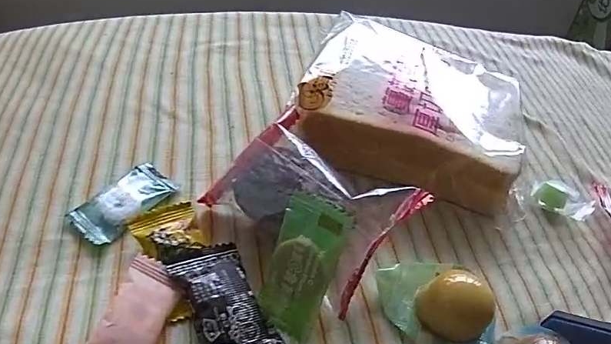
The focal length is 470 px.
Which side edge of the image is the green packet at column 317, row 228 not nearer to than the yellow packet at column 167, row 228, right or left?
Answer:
left
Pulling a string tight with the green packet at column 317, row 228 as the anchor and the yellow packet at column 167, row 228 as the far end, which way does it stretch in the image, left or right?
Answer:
left
